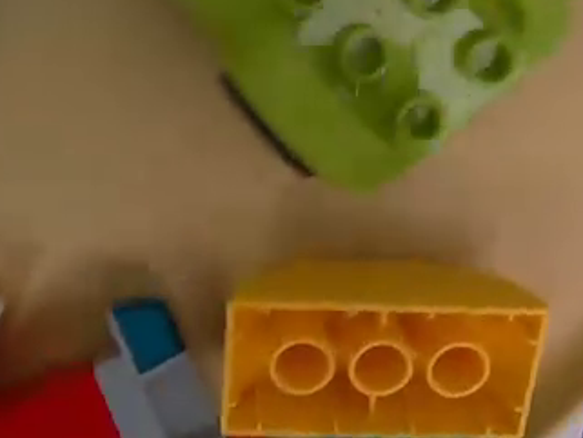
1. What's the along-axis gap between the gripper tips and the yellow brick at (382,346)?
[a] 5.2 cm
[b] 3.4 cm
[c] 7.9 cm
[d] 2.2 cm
[a]
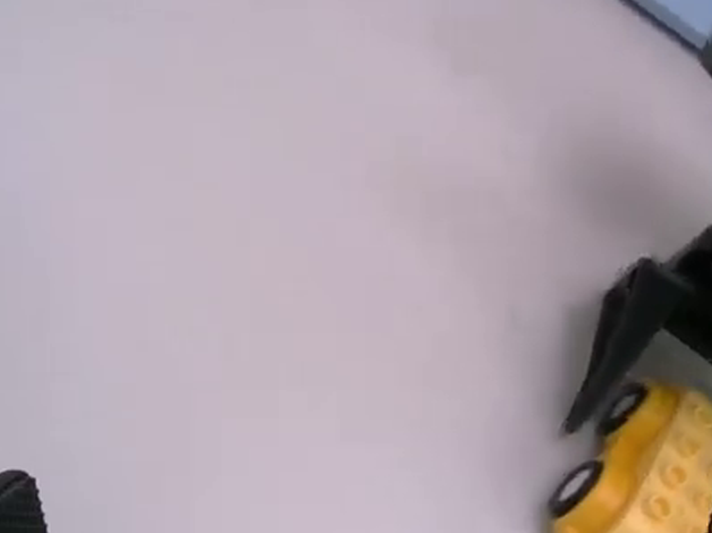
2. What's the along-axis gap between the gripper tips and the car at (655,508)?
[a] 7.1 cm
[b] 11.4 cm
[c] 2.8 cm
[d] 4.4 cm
[b]
